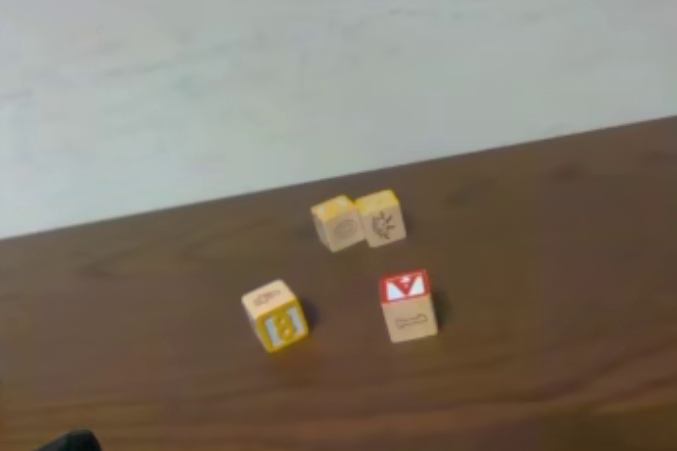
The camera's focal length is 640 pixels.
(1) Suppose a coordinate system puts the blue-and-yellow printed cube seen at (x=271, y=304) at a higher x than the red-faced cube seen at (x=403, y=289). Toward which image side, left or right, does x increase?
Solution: Left
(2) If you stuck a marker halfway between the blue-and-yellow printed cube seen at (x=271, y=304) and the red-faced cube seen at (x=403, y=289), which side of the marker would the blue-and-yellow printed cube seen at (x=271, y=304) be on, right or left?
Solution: Left
